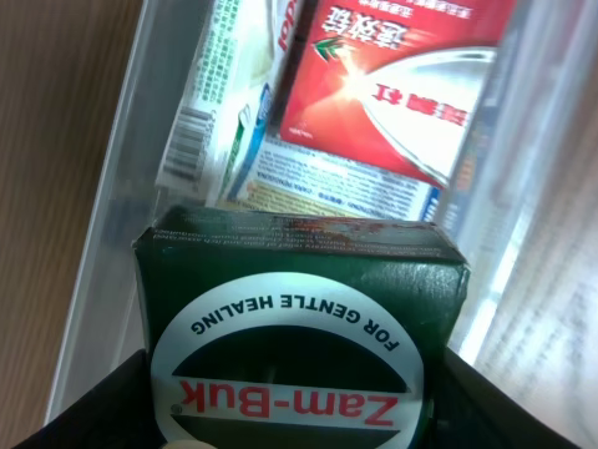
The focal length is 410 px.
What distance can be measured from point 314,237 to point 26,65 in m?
0.266

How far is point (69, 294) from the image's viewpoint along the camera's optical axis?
254 millimetres

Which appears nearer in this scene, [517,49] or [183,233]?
[183,233]

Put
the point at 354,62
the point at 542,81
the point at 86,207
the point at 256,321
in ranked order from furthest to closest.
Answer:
1. the point at 86,207
2. the point at 542,81
3. the point at 354,62
4. the point at 256,321

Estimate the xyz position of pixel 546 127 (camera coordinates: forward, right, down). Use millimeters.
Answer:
(203, 121, -48)

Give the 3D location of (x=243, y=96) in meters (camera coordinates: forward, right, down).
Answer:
(0.151, -0.021, -0.048)

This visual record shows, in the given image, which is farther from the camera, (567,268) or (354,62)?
(567,268)

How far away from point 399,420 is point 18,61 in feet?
0.975

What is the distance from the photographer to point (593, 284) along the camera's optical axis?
20.5 cm

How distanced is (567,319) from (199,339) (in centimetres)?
20.5

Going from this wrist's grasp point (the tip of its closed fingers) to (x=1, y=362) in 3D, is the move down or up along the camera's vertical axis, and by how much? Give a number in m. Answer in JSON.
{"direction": "down", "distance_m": 0.061}

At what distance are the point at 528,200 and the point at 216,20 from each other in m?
0.169

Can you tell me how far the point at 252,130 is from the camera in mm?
165

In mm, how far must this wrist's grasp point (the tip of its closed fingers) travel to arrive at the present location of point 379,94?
105

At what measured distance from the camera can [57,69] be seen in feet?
0.802

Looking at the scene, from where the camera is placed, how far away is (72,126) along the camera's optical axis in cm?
24.5

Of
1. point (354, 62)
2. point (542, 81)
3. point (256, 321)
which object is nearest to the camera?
point (256, 321)

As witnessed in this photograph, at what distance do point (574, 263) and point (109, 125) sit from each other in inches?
10.55

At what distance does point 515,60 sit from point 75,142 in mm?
252

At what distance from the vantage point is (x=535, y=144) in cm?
20.5

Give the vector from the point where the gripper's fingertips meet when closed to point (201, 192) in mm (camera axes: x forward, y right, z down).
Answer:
(55, -31, -46)

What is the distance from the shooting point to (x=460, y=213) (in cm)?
21.3

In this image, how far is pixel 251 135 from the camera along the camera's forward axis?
0.166 meters

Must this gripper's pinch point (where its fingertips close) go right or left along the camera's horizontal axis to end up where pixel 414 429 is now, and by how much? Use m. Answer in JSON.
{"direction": "right", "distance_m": 0.029}

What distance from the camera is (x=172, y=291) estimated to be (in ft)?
0.238

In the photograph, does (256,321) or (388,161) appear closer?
(256,321)

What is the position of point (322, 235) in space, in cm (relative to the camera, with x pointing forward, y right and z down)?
(7.9, 0.4, 0.2)
